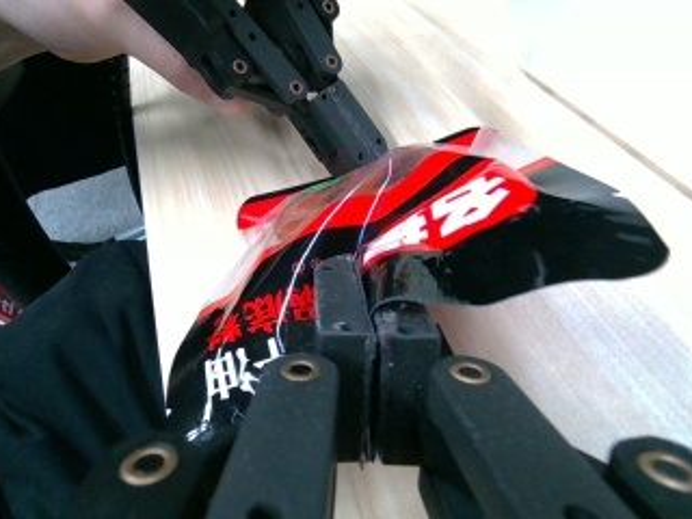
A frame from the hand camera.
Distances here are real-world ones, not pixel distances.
So how far is point (418, 107) from point (61, 483)?
25.2 cm.
Depth estimate for point (61, 483), please.
21.8 cm.
Give me the difference in range between point (418, 107) and point (662, 349), the first being farther.
9.1 cm.
what is distance of point (647, 238) to the camera
7.9 cm.
What is the true 3D distance from point (647, 238) to point (662, 349)?
7.6 cm.
How far into the scene is point (450, 366), counting from the camera?
7.2 cm.
